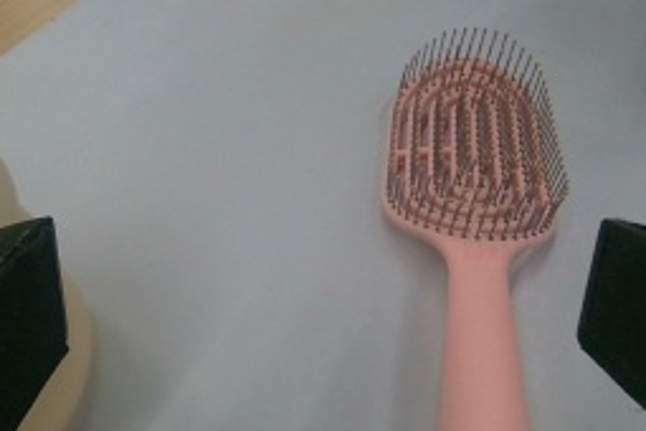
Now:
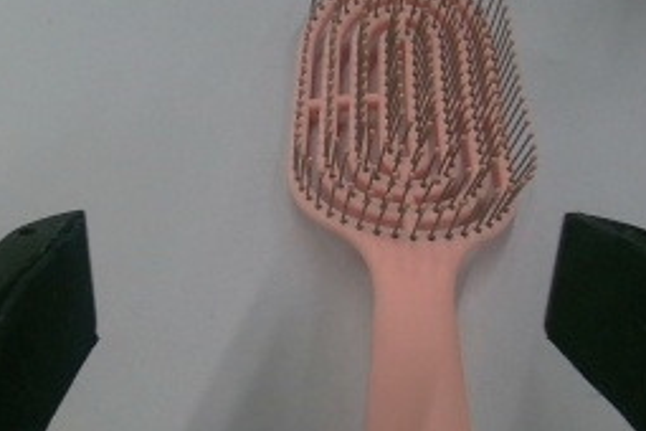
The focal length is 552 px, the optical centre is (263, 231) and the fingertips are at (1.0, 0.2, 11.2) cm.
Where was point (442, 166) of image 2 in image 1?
[497, 194]
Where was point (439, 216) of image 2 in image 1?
[495, 226]
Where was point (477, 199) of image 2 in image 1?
[524, 216]
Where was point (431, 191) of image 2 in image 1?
[489, 210]
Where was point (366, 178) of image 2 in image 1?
[441, 201]
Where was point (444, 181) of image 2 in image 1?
[499, 203]
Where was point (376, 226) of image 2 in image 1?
[449, 230]
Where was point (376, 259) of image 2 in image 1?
[449, 252]
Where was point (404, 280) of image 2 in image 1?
[471, 268]
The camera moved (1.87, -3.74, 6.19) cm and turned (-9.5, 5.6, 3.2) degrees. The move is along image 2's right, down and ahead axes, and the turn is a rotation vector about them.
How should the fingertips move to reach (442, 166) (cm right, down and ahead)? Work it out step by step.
Same point in image 1: (497, 194)
Lens distortion: small
Without the rotation = (497, 194) rotated by (9.5, -5.6, -3.2) degrees = (436, 92)
Shift in y = 92 - 166 = -74 px
Pixels from centre = 92 - 231 = -139 px
Depth = (focal length * move down - pixels from centre * move ahead) / shift = (552 * (-3.74) - (-139) * 6.19) / (-74) = (-2064.48 - (-860.41)) / (-74) = -1204.07 / (-74) = 16.3 cm
Right of the camera = (x - centre x) * depth / focal length = (442 - 263) * 16.3 / 552 = 5.3 cm
Down from the camera = (y - centre y) * depth / focal length = (166 - 231) * 16.3 / 552 = -1.9 cm
From the fingertips = (right, down, depth) - fingertips = (5.3, -1.9, 16.3) - (1.0, 0.2, 11.2) = (4.3, -2.1, 5.1) cm
If I closed now, would that point be between the fingertips? no
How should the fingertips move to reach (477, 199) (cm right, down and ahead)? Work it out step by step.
Same point in image 1: (524, 216)
Lens distortion: small
Without the rotation = (524, 216) rotated by (9.5, -5.6, -3.2) degrees = (461, 113)
Shift in y = 113 - 199 = -86 px
Pixels from centre = 113 - 231 = -118 px
Depth = (focal length * move down - pixels from centre * move ahead) / shift = (552 * (-3.74) - (-118) * 6.19) / (-86) = (-2064.48 - (-730.42)) / (-86) = -1334.06 / (-86) = 15.5 cm
Right of the camera = (x - centre x) * depth / focal length = (477 - 263) * 15.5 / 552 = 6.0 cm
Down from the camera = (y - centre y) * depth / focal length = (199 - 231) * 15.5 / 552 = -0.9 cm
From the fingertips = (right, down, depth) - fingertips = (6.0, -0.9, 15.5) - (1.0, 0.2, 11.2) = (5.0, -1.1, 4.3) cm
If I closed now, would that point be between the fingertips? no
